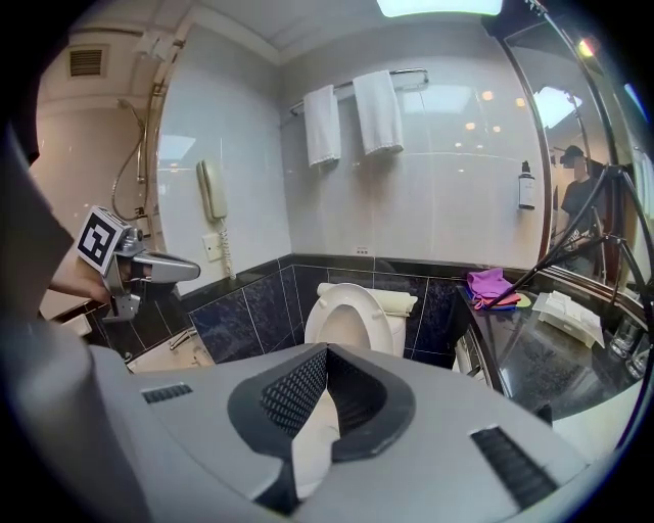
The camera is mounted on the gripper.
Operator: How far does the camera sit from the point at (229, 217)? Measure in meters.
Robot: roughly 0.521 m
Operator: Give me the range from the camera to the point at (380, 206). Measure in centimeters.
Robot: roughly 56.8 cm
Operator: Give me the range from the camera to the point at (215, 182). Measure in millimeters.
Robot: roughly 398 mm
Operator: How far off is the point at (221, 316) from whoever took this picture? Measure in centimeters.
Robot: roughly 51.7 cm
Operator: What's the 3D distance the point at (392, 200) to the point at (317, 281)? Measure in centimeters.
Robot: roughly 54.3 cm
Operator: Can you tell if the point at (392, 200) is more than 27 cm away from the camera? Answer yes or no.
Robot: yes
